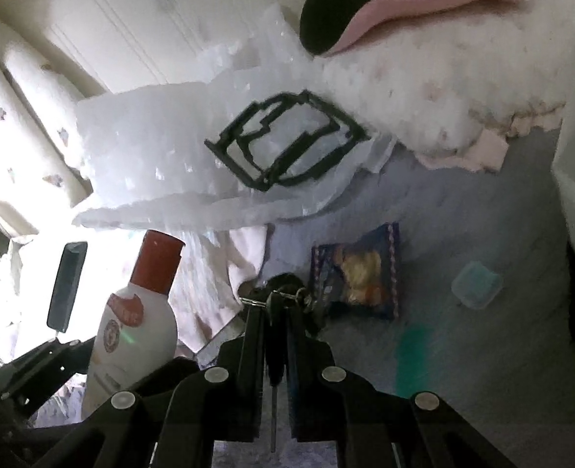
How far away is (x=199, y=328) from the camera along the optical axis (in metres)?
0.268

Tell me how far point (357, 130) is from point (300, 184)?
0.096 meters

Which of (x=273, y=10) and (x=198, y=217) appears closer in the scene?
(x=198, y=217)

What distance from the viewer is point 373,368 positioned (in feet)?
0.653

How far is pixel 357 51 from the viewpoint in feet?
1.033

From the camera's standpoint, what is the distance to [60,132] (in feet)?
1.474

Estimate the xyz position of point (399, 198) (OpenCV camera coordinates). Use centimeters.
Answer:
(11.2, -3.5, 28.7)

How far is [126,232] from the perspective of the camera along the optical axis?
337mm

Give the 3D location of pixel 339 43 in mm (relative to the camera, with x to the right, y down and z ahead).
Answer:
(66, -232, 312)

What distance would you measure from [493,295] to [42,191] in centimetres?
77.0

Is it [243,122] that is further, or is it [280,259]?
[243,122]

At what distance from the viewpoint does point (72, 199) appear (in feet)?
1.750

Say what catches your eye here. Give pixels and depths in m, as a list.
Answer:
- blue snack packet (357, 278): 0.232 m
- small pale-green box (476, 285): 0.198 m

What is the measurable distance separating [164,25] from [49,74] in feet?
0.796

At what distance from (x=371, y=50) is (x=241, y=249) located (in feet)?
0.914

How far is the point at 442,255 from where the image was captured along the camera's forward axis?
0.751 feet

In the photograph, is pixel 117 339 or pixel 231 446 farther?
pixel 231 446

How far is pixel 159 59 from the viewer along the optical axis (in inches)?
18.35
